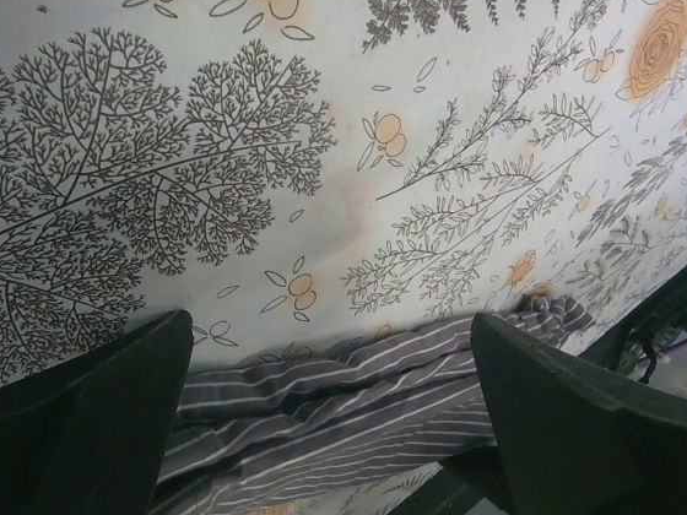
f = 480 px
<question>How far away does pixel <117, 451> sit from the point where this was shot in inches? Return JSON.</question>
<answer>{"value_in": 3.9}</answer>
<question>How far does pixel <398, 180> lie from the point of view of this shot in inches? Return JSON.</question>
<answer>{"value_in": 6.8}</answer>
<question>Pixel <141, 465> closer than 6 inches to the lens? Return JSON.</question>
<answer>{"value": true}</answer>
<question>Can you estimate how far pixel <125, 491> is from pixel <141, 465> in inches? Return JSON.</question>
<answer>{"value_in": 0.3}</answer>
<question>When you look at this photo, can you tell me which of the two, pixel <634, 207> or pixel <125, 491>, is positioned farther away from the camera that took it? Return JSON.</question>
<answer>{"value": "pixel <634, 207>"}</answer>
<question>From where the camera stands, is pixel <633, 319> or pixel <331, 20> closer? Return JSON.</question>
<answer>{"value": "pixel <331, 20>"}</answer>
